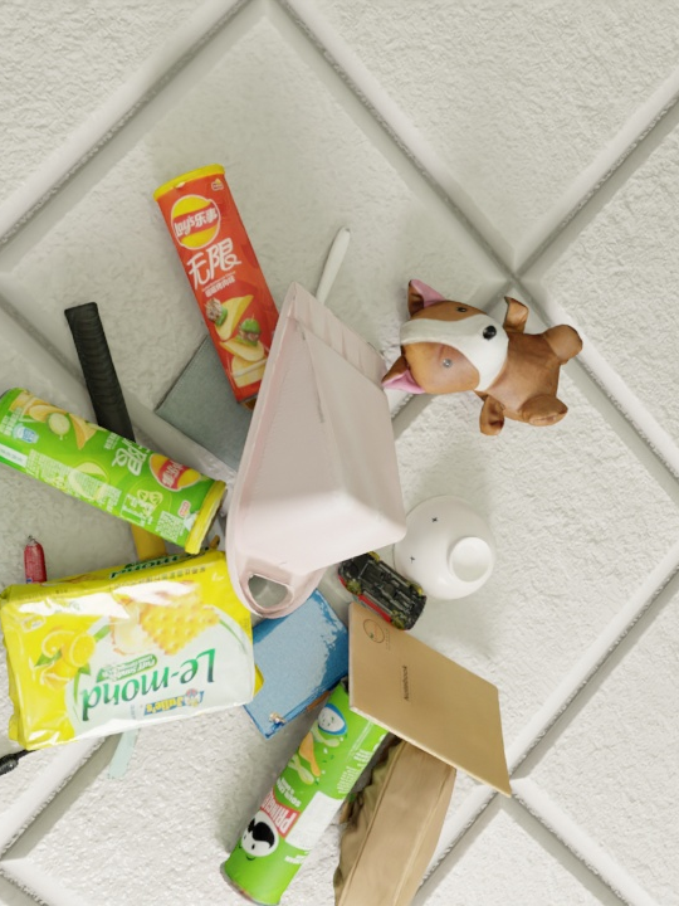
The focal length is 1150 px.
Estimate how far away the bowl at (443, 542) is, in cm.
122.3
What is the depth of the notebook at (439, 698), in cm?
118.3
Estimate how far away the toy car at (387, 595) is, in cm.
121.1
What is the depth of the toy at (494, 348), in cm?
118.0
